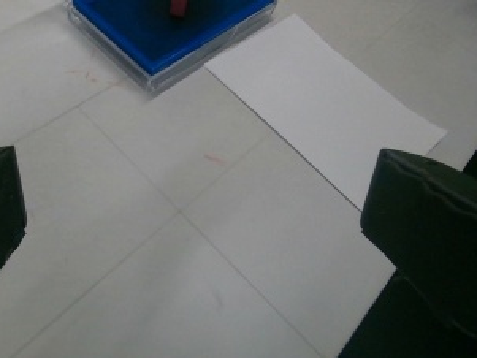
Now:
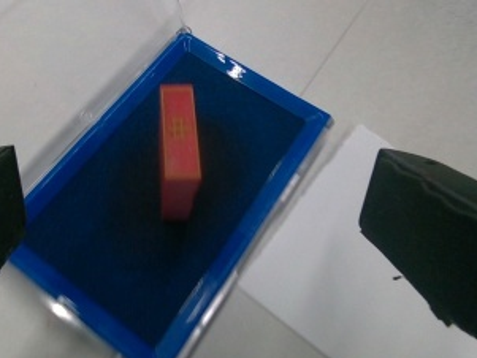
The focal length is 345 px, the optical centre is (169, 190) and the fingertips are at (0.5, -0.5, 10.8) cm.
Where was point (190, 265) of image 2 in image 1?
[181, 36]
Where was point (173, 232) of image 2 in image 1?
[174, 21]
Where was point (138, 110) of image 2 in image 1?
out of view
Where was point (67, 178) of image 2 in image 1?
out of view
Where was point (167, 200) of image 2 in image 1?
[173, 1]
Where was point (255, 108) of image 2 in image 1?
out of view
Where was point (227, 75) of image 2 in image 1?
out of view
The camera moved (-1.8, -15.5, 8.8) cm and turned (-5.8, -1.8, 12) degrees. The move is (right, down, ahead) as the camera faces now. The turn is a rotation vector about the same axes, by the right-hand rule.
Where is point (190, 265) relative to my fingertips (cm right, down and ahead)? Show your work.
Same point in image 1: (181, 36)
Lens distortion: small
Without the rotation = (181, 36) rotated by (5.8, 1.8, -12) degrees = (155, -8)
Parallax in y = -8 - 265 = -273 px
Pixels from centre = -8 - 190 = -198 px
Depth = (focal length × move down - pixels from centre × move ahead) / parallax = (345 × (-15.5) - (-198) × 8.8) / (-273) = (-5347.5 - (-1742.4)) / (-273) = -3605.1 / (-273) = 13.2 cm
Right of the camera = (x - centre x) × depth / focal length = (190 - 169) × 13.2 / 345 = 0.8 cm
Down from the camera = (y - centre y) × depth / focal length = (265 - 190) × 13.2 / 345 = 2.9 cm
Offset = (right, down, depth) - fingertips = (0.8, 2.9, 13.2) - (0.5, -0.5, 10.8) = (0.3, 3.4, 2.4) cm
Would the fingertips close on that exact spot? no
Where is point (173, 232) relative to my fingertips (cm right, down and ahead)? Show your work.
Same point in image 1: (174, 21)
Lens distortion: small
Without the rotation = (174, 21) rotated by (5.8, 1.8, -12) degrees = (144, -23)
Parallax in y = -23 - 232 = -255 px
Pixels from centre = -23 - 190 = -213 px
Depth = (focal length × move down - pixels from centre × move ahead) / parallax = (345 × (-15.5) - (-213) × 8.8) / (-255) = (-5347.5 - (-1874.4)) / (-255) = -3473.1 / (-255) = 13.6 cm
Right of the camera = (x - centre x) × depth / focal length = (173 - 169) × 13.6 / 345 = 0.2 cm
Down from the camera = (y - centre y) × depth / focal length = (232 - 190) × 13.6 / 345 = 1.7 cm
Offset = (right, down, depth) - fingertips = (0.2, 1.7, 13.6) - (0.5, -0.5, 10.8) = (-0.3, 2.2, 2.8) cm
Would the fingertips close on that exact spot? no
